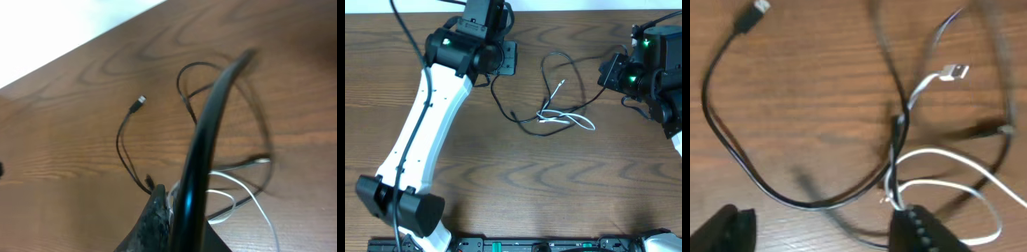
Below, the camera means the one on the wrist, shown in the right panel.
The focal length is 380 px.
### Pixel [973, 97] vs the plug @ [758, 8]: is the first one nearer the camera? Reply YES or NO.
NO

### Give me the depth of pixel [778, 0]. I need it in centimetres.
Approximately 34.4 centimetres

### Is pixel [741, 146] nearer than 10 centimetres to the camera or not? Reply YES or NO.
NO

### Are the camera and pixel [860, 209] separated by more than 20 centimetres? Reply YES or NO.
YES

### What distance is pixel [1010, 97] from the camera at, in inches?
Approximately 15.9 inches

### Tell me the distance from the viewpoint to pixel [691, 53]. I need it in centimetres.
Approximately 32.5 centimetres

